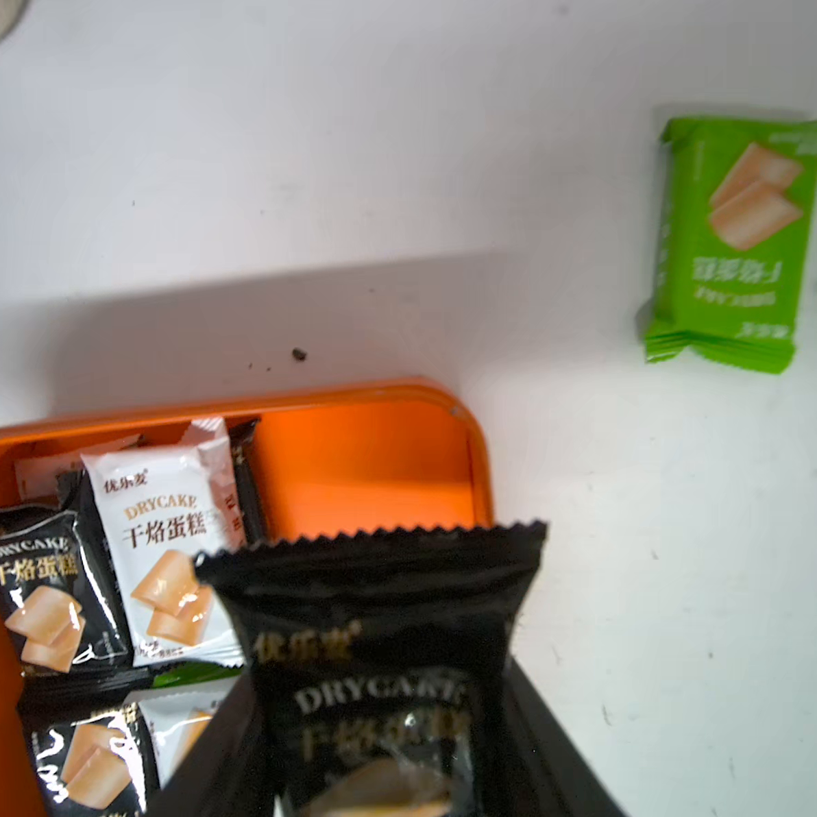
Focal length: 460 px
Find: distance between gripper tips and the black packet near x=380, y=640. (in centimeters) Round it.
3 cm
